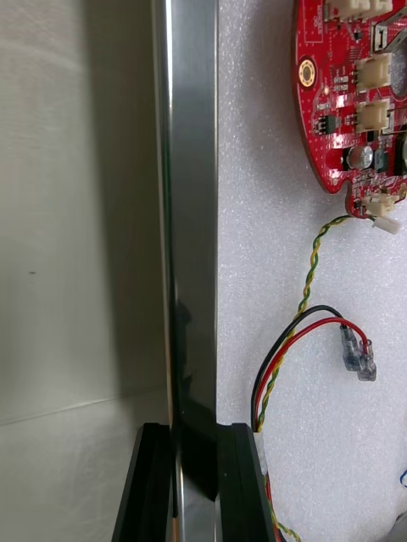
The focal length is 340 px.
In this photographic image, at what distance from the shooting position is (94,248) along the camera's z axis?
4.04 inches

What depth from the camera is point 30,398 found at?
0.104 metres

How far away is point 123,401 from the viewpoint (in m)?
0.121

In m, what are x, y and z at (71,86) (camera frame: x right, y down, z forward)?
(-0.033, -0.049, 0.089)

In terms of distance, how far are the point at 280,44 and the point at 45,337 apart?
13.2 centimetres

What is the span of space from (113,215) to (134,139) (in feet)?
0.078

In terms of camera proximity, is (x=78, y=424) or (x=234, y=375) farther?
(x=234, y=375)

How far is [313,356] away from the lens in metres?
0.173

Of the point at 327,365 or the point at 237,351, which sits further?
the point at 327,365

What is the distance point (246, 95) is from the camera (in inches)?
4.75

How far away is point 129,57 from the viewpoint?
94 millimetres

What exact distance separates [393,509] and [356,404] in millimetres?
139

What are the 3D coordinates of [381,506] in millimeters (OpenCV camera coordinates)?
(142, 181, 254)

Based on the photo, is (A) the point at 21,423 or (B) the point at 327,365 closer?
(A) the point at 21,423

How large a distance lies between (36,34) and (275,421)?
181 millimetres

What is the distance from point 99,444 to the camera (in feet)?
0.395

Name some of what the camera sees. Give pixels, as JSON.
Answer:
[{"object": "circuit board", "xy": [348, 76]}]

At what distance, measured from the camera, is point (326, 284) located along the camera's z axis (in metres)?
0.164
